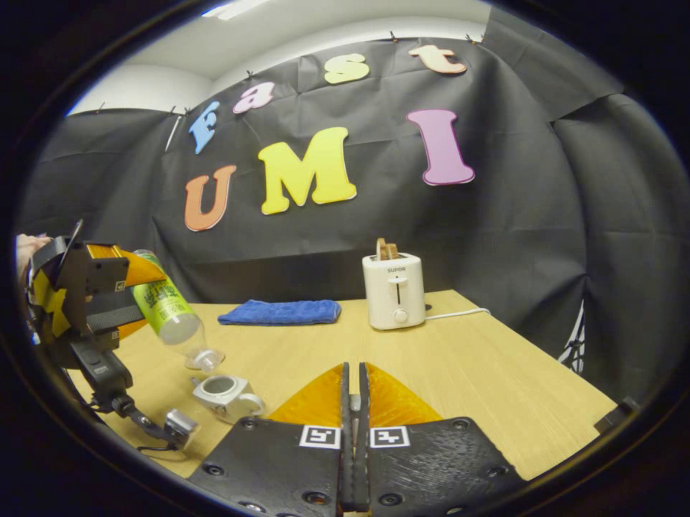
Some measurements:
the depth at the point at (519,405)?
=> Its depth is about 14.4 cm.
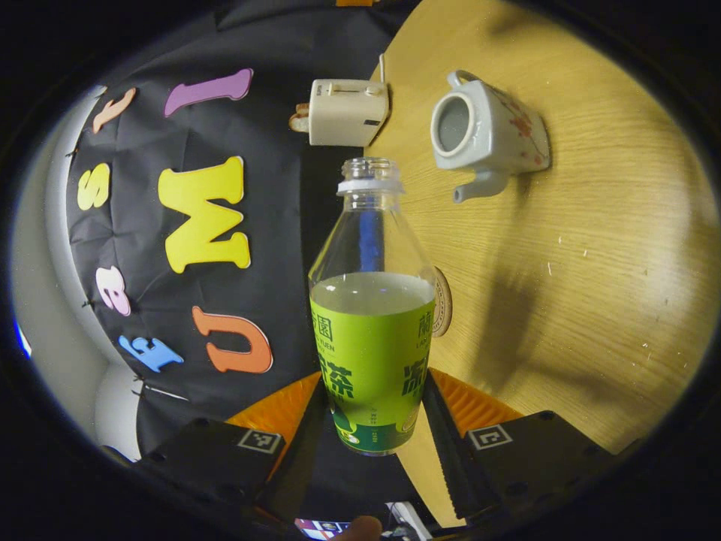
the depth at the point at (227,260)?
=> Its depth is about 57.1 cm.
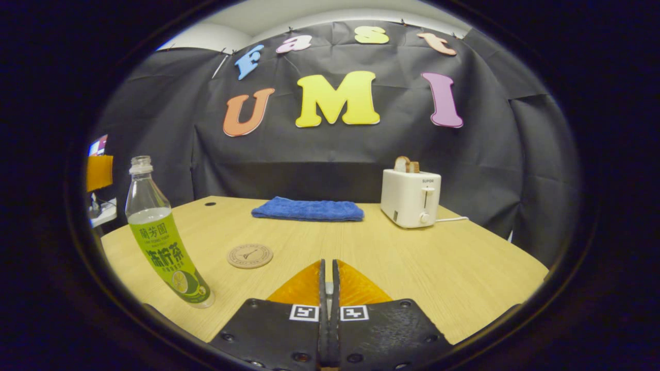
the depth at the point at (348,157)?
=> Its depth is about 62.1 cm.
